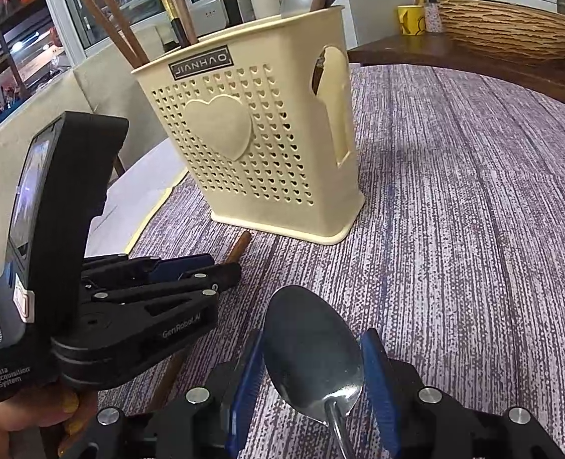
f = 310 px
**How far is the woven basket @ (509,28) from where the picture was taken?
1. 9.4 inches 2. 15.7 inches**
2. 15.7 inches

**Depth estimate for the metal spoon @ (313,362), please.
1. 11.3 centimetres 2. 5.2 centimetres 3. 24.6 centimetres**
1. 11.3 centimetres

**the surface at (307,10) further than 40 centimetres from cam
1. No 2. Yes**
1. No

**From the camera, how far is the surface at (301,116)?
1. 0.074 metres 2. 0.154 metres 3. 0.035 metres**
2. 0.154 metres

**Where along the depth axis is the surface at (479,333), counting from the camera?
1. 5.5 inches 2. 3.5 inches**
1. 5.5 inches

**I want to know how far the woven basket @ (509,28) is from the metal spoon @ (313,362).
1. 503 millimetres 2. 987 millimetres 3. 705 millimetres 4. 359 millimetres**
3. 705 millimetres

